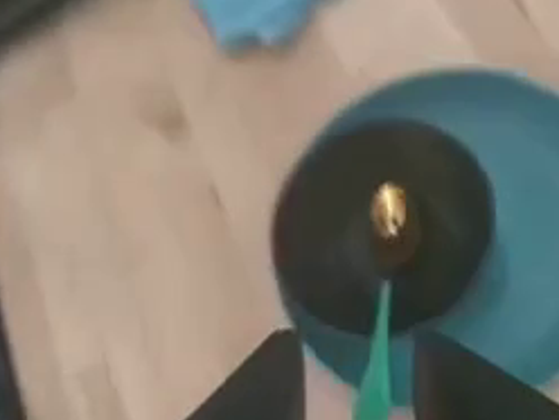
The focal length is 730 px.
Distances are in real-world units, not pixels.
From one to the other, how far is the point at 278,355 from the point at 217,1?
0.61m

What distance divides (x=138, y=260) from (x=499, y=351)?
307 mm

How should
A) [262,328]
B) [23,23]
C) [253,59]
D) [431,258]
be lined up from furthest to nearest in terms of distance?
[23,23] > [253,59] > [262,328] > [431,258]

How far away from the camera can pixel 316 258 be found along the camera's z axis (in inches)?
19.18

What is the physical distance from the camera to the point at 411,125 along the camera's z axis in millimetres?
482

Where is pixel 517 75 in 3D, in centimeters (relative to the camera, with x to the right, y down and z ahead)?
(17.9, -10.1, 55.3)

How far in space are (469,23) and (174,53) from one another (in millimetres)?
268

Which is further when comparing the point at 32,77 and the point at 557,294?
the point at 32,77

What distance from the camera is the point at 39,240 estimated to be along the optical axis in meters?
0.68

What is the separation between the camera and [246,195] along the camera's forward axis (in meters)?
0.61

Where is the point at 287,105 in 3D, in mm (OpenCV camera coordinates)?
(7, -87, 622)

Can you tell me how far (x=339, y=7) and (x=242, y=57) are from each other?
95 millimetres

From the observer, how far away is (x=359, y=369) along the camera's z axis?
485 millimetres

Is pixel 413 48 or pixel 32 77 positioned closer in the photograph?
pixel 413 48

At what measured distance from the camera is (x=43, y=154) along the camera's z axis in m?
0.71

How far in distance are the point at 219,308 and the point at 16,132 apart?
0.990 ft

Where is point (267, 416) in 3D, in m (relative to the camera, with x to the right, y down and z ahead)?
(-0.001, 0.021, 0.075)

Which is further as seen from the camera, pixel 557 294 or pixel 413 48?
pixel 413 48

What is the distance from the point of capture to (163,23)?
704 mm

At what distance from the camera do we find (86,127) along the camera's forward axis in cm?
70.0

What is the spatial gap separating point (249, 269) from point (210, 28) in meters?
0.24

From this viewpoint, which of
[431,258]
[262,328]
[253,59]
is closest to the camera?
[431,258]

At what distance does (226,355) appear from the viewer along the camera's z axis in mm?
566
